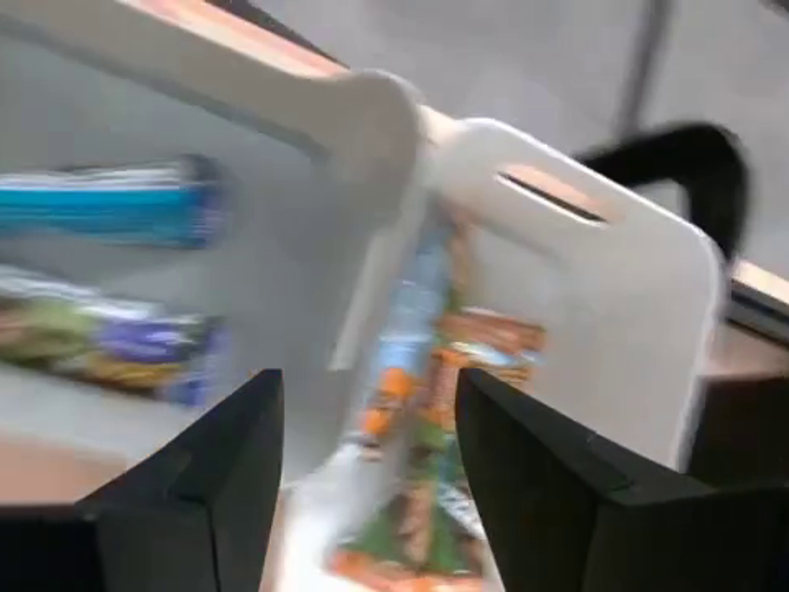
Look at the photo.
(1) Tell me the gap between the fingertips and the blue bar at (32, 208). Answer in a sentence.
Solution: I'd put it at 15.0 centimetres.
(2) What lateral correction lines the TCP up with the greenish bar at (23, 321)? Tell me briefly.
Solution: Roughly 11.4 centimetres left.
